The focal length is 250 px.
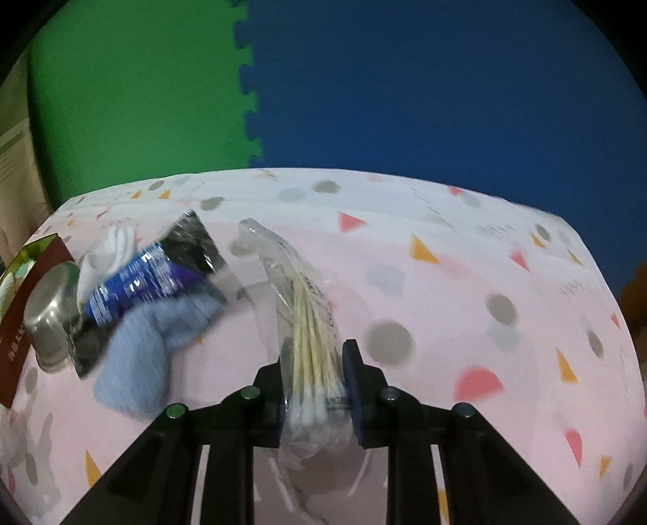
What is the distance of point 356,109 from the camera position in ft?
0.857

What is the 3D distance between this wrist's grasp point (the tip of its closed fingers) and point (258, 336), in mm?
46

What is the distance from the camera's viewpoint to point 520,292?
17.0cm

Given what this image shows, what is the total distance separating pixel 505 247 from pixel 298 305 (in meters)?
0.239

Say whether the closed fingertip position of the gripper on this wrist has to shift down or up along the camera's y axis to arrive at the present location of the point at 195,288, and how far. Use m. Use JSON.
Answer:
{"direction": "up", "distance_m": 0.030}

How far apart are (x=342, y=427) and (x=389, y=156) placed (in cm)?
32.0

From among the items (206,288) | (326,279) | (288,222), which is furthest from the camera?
(288,222)

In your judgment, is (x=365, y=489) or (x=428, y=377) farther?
(x=428, y=377)

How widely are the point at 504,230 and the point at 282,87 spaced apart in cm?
33.6

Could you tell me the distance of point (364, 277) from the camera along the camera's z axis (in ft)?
0.610

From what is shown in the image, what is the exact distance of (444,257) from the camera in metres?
0.201

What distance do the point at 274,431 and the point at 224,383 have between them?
0.254 feet

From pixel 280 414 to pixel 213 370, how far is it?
81mm

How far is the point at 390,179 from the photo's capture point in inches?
11.72

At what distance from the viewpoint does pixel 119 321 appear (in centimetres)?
11.6

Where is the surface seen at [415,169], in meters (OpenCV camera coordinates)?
(0.131, -0.150, 0.300)

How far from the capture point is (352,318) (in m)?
0.160

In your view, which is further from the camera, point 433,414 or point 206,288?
point 206,288

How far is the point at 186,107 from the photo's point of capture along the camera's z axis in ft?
0.915

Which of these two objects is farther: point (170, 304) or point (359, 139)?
point (359, 139)

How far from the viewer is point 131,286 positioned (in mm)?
117

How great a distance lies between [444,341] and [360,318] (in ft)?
0.193

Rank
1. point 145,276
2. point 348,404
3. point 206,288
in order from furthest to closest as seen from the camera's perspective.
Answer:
point 206,288 > point 145,276 > point 348,404

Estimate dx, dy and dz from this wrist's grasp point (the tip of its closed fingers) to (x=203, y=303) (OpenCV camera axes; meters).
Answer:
(-0.075, -0.020, 0.016)

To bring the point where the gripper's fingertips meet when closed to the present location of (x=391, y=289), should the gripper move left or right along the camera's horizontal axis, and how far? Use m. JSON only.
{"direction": "right", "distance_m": 0.052}

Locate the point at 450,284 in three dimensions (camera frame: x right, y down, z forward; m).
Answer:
(0.105, 0.004, 0.179)

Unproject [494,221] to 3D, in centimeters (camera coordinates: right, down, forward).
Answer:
(21.8, -7.2, 24.7)
